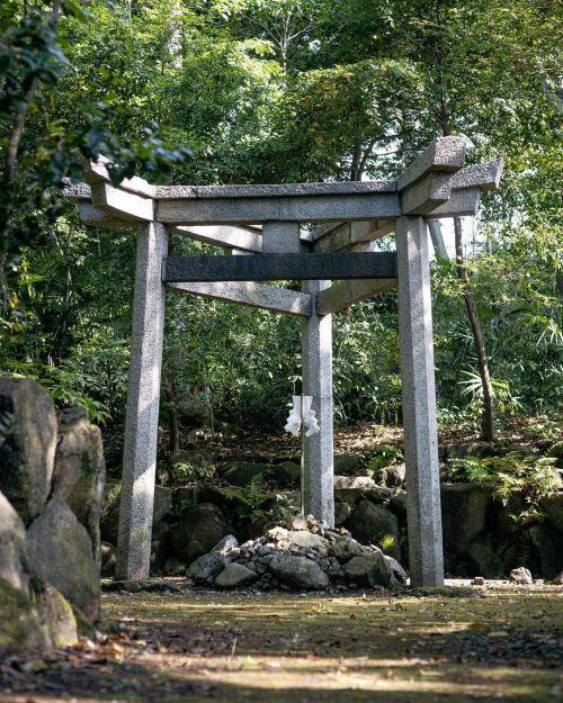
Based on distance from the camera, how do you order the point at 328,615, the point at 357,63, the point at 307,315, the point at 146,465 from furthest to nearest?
the point at 357,63
the point at 307,315
the point at 146,465
the point at 328,615

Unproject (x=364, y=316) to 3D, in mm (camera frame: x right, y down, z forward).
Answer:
(1163, -491, 12320)

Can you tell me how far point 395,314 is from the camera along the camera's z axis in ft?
43.3

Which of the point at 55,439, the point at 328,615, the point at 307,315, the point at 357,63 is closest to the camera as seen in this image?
the point at 55,439

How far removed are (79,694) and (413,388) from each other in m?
5.05

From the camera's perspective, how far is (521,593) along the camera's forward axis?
23.7 ft

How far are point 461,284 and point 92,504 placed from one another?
711 cm

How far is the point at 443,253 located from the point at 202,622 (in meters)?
11.4

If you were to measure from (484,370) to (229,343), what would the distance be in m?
3.26

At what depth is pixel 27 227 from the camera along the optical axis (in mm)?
4555

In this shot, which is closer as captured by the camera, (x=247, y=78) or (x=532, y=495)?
(x=532, y=495)

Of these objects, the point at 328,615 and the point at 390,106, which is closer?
the point at 328,615

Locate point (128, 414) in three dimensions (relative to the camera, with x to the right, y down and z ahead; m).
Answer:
(-1.36, 0.56, 7.79)

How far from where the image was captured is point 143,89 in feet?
35.2

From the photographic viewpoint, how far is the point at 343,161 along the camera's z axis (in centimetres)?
1313

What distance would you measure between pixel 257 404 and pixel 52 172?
8.96 meters

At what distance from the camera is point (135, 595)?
6977 millimetres

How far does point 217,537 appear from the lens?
10.0 metres

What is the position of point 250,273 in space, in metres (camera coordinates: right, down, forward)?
(-0.27, -0.69, 7.77)

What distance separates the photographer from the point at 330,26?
12.6 metres

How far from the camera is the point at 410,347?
24.5 feet

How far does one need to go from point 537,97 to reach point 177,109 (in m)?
4.52

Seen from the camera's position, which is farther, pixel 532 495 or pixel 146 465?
pixel 532 495
